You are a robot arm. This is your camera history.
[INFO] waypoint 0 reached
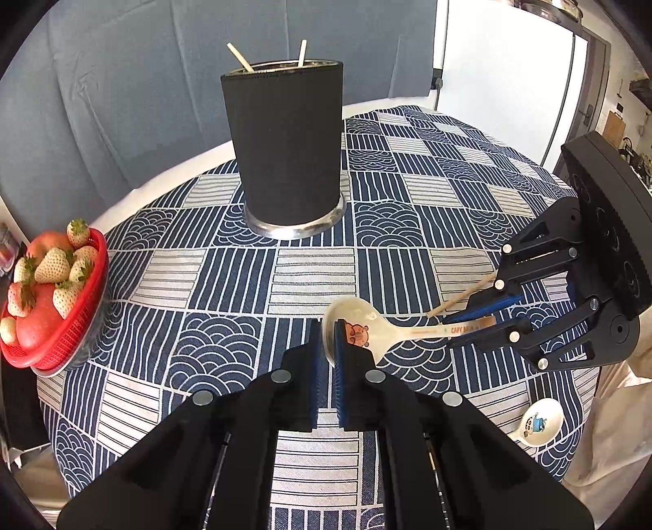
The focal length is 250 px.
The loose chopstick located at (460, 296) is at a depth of 20.5 centimetres.
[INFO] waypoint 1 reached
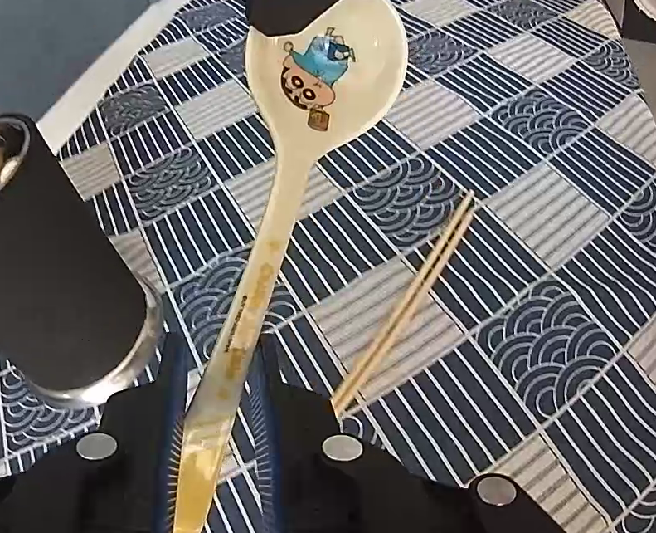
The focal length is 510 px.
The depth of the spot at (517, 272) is 32.4 centimetres.
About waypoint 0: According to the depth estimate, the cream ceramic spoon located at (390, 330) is 13.5 centimetres from the camera.
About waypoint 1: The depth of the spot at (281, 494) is 7.7 centimetres.
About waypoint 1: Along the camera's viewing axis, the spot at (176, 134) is 47.0 centimetres out.
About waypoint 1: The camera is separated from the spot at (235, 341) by 12.1 centimetres.
